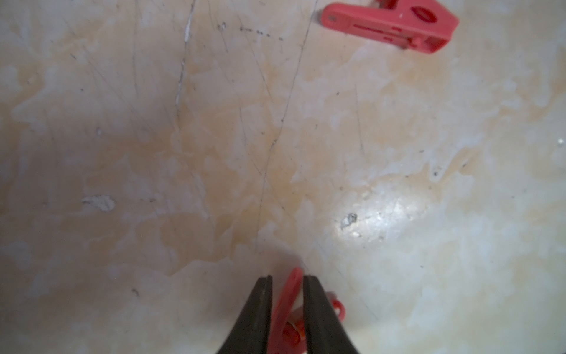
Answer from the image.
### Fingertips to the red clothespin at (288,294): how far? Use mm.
Approximately 7 millimetres

